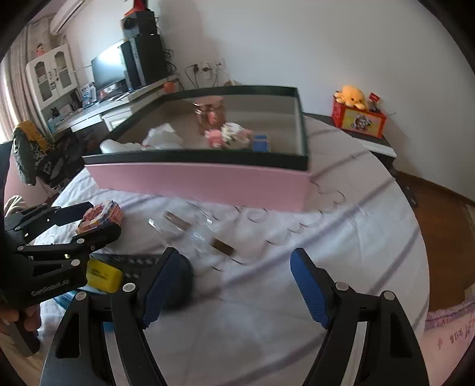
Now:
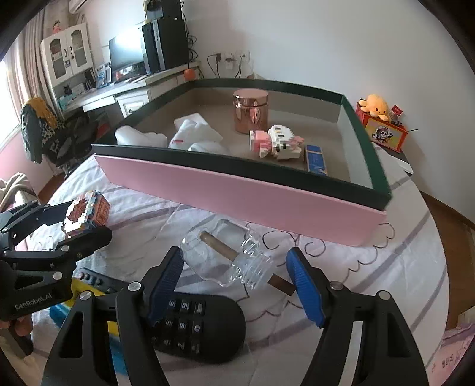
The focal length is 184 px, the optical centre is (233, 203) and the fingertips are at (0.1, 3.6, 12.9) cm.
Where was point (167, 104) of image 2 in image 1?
[144, 118]
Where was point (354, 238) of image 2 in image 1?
[292, 203]
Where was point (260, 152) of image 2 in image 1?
[213, 147]
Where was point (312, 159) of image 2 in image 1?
[257, 146]
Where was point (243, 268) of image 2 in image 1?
[194, 236]
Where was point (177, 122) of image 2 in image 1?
[150, 132]
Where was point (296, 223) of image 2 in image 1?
[242, 197]
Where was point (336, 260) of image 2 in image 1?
[276, 223]
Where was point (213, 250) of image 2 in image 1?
[172, 224]
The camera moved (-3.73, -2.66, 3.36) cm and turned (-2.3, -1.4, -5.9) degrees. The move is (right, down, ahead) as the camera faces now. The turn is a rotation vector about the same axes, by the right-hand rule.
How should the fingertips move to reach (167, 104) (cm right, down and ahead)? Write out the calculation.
Match in image 1: (144, 118)
Lens distortion: too large to triangulate
Depth by eye ≈ 24.8 cm
Right of the camera ≈ -10.5 cm
Down from the camera ≈ -15.8 cm
Offset = (right, down, depth) - fingertips = (-10.5, -15.8, 24.8) - (0.1, 3.6, 12.9) = (-10.6, -19.4, 11.9) cm
Is that point where the fingertips would close? no
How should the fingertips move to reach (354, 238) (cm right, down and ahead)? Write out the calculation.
Match in image 1: (292, 203)
Lens distortion: too large to triangulate
Depth by eye ≈ 11.3 cm
Right of the camera ≈ 9.0 cm
Down from the camera ≈ 2.6 cm
Offset = (right, down, depth) - fingertips = (9.0, 2.6, 11.3) - (0.1, 3.6, 12.9) = (8.9, -1.0, -1.6) cm
Is that point where the fingertips would close? no
